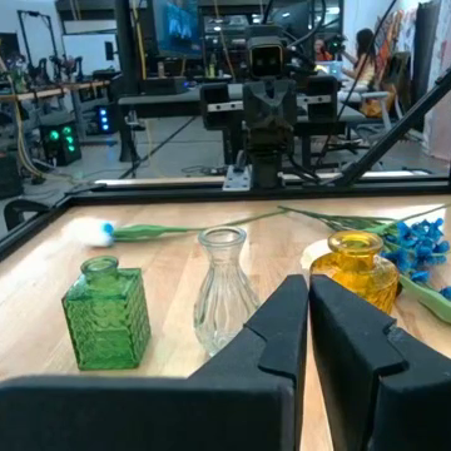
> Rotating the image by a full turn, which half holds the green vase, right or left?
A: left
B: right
A
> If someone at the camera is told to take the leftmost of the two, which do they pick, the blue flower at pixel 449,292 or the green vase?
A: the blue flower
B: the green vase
B
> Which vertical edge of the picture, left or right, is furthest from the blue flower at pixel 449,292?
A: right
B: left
B
